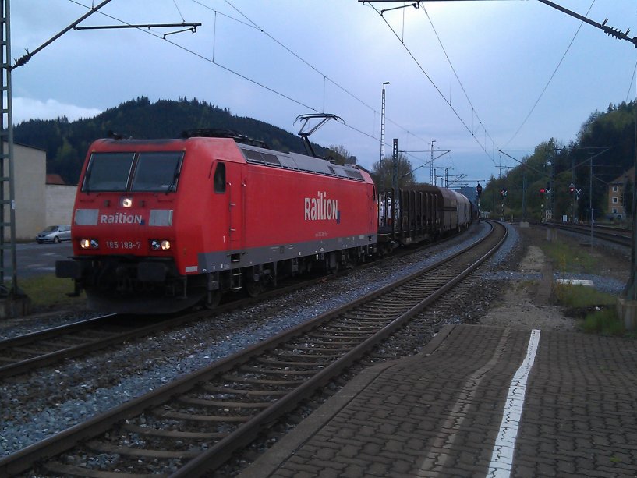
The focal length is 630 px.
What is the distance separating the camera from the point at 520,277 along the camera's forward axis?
19.2 metres

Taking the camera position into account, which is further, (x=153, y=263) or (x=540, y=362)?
(x=153, y=263)

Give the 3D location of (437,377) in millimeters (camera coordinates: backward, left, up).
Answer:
(-6986, -1301, -1516)

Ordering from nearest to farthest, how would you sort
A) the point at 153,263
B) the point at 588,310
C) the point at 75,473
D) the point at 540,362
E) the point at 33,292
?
the point at 75,473 → the point at 540,362 → the point at 153,263 → the point at 588,310 → the point at 33,292

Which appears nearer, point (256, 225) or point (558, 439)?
point (558, 439)

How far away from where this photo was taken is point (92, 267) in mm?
11004

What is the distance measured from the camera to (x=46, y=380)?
23.7 feet

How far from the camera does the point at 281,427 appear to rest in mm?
5676

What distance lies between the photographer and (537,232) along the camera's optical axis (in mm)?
49633

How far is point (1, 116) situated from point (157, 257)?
4.20 m

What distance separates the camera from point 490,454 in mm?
4634

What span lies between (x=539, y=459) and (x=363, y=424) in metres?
1.41

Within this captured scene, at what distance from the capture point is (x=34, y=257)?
26.9 metres

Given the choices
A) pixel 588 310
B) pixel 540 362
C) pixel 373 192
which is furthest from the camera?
pixel 373 192

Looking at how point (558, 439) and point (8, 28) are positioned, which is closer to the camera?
point (558, 439)

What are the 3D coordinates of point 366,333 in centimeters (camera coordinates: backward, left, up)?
(-1028, -78, -153)

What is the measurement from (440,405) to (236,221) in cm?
710

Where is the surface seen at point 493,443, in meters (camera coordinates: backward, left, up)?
(-4.86, -1.33, -1.56)

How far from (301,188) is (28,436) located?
10.7m

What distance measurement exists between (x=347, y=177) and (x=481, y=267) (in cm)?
630

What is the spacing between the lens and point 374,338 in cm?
939

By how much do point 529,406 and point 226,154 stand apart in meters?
7.63

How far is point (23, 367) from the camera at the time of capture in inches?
294
